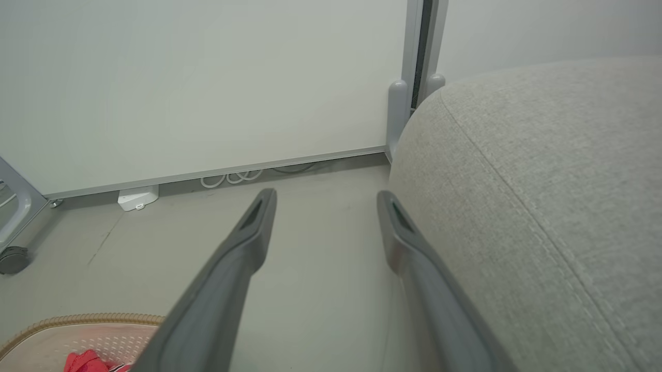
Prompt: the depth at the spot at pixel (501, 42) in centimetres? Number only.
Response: 49.2

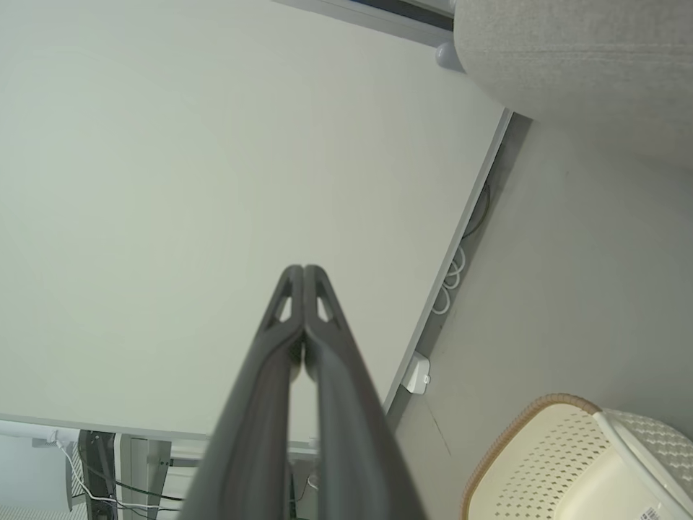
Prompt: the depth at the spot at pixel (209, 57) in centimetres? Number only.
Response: 53.2

